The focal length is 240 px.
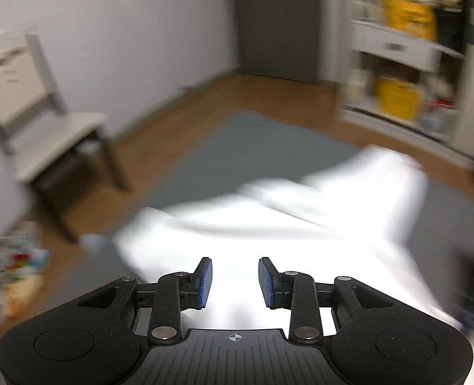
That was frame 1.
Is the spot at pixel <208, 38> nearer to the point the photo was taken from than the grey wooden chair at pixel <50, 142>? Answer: No.
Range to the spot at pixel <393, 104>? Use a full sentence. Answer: Relative to the camera, the spot at pixel <393, 104> sits at a depth of 133.2 centimeters.
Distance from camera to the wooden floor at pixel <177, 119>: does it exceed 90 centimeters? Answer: Yes.
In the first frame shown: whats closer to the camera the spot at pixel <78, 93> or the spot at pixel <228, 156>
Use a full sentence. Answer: Between the spot at pixel <78, 93> and the spot at pixel <228, 156>, the lens is nearest to the spot at pixel <228, 156>.
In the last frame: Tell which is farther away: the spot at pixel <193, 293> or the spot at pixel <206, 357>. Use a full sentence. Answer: Seen from the camera, of the spot at pixel <193, 293> and the spot at pixel <206, 357> the further one is the spot at pixel <193, 293>.
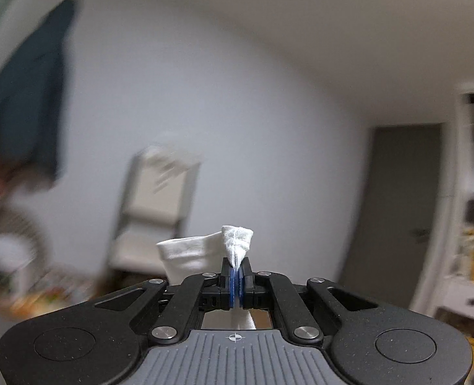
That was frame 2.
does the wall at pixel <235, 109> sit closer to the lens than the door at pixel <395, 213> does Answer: Yes.
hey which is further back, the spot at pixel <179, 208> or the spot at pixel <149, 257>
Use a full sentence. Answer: In this photo, of the spot at pixel <179, 208> and the spot at pixel <149, 257>, the more distant one is the spot at pixel <179, 208>.
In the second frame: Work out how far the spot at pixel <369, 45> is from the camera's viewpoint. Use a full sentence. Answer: The spot at pixel <369, 45> sits 128.6 centimeters from the camera.
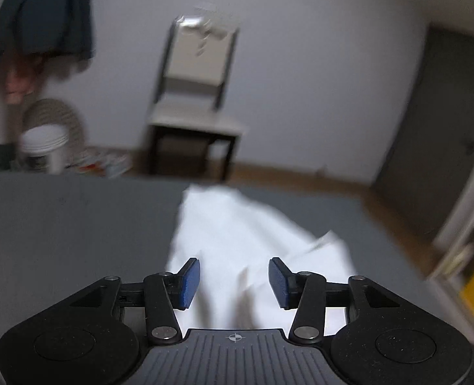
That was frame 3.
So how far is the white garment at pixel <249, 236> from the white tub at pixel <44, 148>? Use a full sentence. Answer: The real-world distance between the white garment at pixel <249, 236> and the white tub at pixel <44, 148> is approximately 109.9 centimeters.
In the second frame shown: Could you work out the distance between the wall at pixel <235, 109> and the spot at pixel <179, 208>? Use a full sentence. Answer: The distance from the wall at pixel <235, 109> to the spot at pixel <179, 208> is 76.0 centimeters.
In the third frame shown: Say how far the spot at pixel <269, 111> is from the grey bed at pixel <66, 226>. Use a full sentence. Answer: As the crow flies, the spot at pixel <269, 111> to the grey bed at pixel <66, 226> is 149.4 centimeters.
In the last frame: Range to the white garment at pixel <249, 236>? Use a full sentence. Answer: The distance between the lens and the white garment at pixel <249, 236> is 28.9 centimeters.
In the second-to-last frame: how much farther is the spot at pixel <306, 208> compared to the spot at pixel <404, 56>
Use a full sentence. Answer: The spot at pixel <306, 208> is farther from the camera than the spot at pixel <404, 56> by 71.3 centimeters.
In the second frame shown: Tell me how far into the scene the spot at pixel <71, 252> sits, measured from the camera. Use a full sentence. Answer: The depth of the spot at pixel <71, 252> is 116.1 centimeters.
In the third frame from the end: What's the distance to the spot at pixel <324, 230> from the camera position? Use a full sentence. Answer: Relative to the camera, the spot at pixel <324, 230> sits at a depth of 31.5 centimeters.
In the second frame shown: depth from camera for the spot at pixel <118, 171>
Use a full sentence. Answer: The camera depth at the spot at pixel <118, 171> is 127.0 centimeters.
